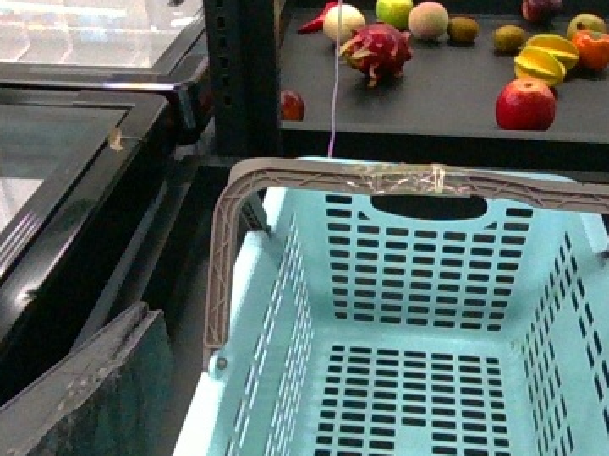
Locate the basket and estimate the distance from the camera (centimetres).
442,406, 64.6 centimeters
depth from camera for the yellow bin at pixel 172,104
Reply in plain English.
I can't answer that: there isn't a yellow bin in the photo.
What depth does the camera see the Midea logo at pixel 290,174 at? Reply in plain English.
I don't see any Midea logo in this image.
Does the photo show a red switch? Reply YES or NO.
NO
